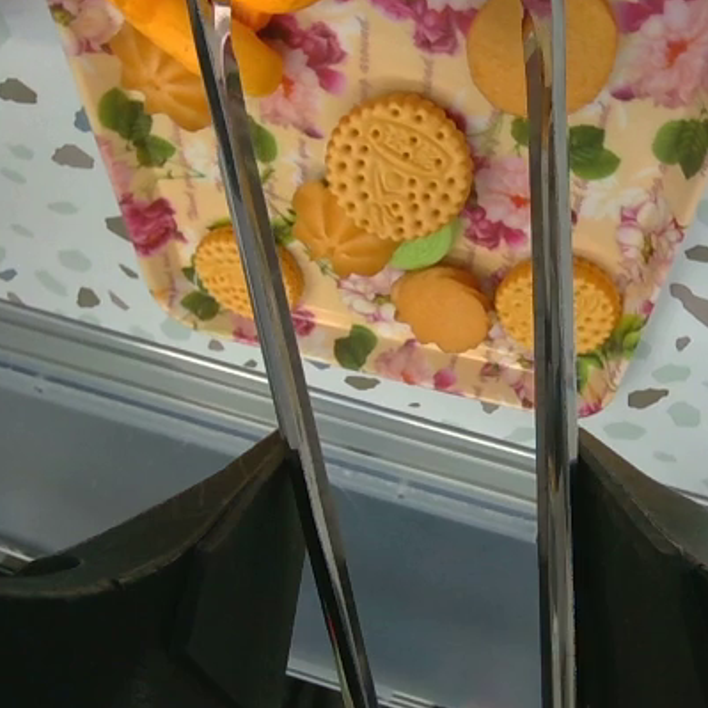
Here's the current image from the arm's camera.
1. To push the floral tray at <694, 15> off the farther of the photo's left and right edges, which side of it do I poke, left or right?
Right
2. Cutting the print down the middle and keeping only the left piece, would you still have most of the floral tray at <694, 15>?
No
